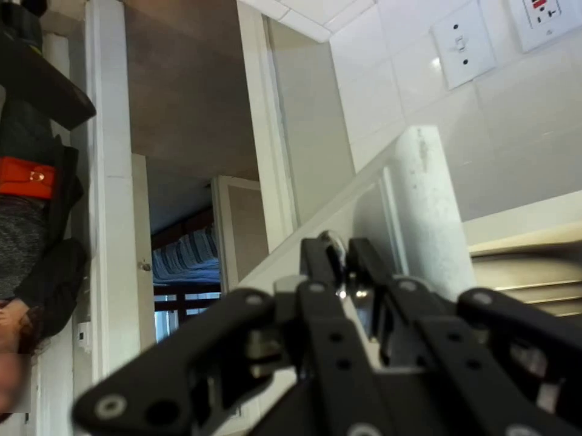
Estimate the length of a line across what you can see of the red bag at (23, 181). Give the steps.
True size ≈ 12.1 cm
Endpoints: (22, 195), (26, 160)
Size in the image = sqrt((26 - 22)^2 + (195 - 160)^2) = 35 px
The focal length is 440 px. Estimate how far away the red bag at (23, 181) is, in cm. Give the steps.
Depth = focal length * true size / size in the image = 440 * 12.1 / 35 = 152.1 cm
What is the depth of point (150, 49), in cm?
231.0
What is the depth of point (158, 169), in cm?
382.4
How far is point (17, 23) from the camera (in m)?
0.385
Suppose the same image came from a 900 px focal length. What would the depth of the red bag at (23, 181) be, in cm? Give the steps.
Depth = focal length * true size / size in the image = 900 * 12.1 / 35 = 311.1 cm
